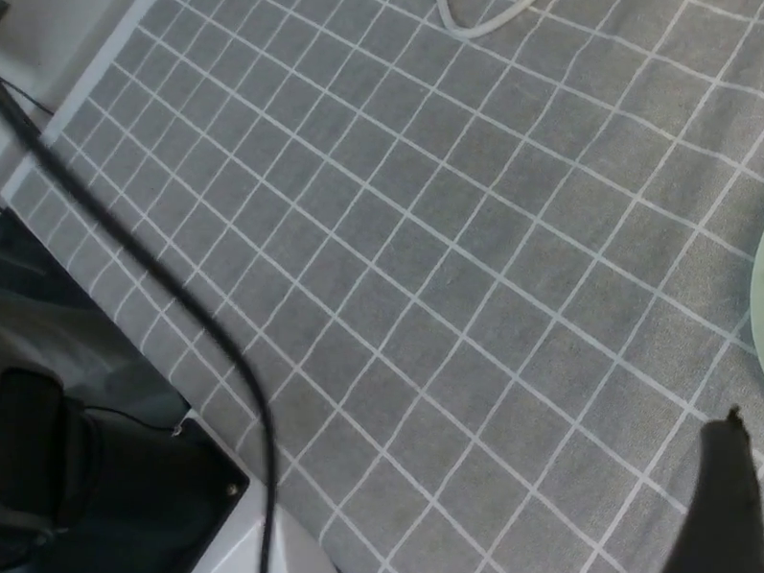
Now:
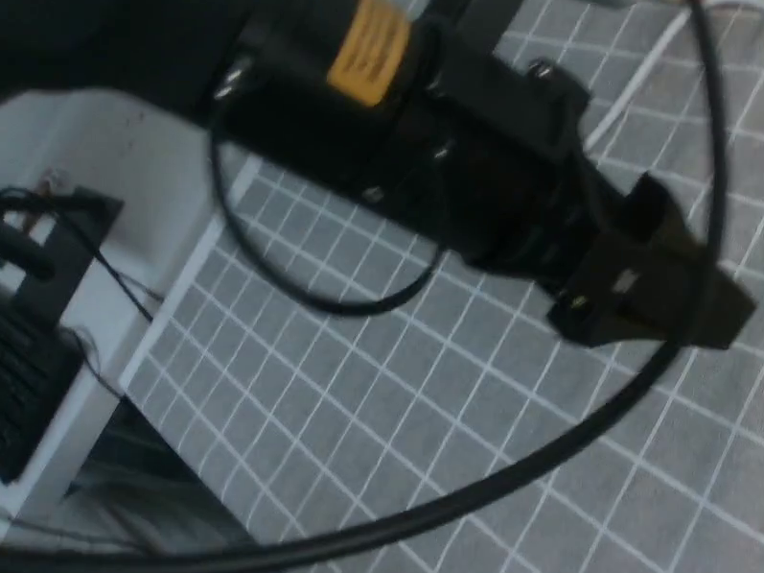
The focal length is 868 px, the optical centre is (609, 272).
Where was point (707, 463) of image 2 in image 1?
[624, 324]
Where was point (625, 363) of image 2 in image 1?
[552, 222]
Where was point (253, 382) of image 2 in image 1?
[153, 205]
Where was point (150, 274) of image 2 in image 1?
[38, 85]
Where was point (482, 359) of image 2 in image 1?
[402, 205]
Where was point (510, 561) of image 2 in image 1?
[419, 399]
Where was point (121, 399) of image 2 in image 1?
[2, 212]
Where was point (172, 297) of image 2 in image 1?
[63, 110]
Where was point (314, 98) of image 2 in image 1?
moved
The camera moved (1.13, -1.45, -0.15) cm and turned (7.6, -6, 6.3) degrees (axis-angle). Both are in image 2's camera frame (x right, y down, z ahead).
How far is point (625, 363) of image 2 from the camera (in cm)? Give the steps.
Match in image 1: (552, 222)
Lens distortion: small
With the camera's turn undone = (552, 222) rotated by (-7.6, 6, -6.3) degrees = (644, 339)
Parallax in y = 339 - 363 = -24 px
Pixels from centre = 339 - 272 = 67 px
Depth = (focal length * move down - pixels from centre * move ahead) / parallax = (868 * (-1.45) - 67 * (-0.15)) / (-24) = (-1258.6 - (-10.05)) / (-24) = -1248.55 / (-24) = 52.0 cm
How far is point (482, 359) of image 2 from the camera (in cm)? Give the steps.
Match in image 1: (402, 205)
Lens distortion: small
With the camera's turn undone = (402, 205) rotated by (-7.6, 6, -6.3) degrees = (496, 338)
Parallax in y = 338 - 359 = -21 px
Pixels from centre = 338 - 272 = 66 px
Depth = (focal length * move down - pixels from centre * move ahead) / parallax = (868 * (-1.45) - 66 * (-0.15)) / (-21) = (-1258.6 - (-9.9)) / (-21) = -1248.7 / (-21) = 59.5 cm
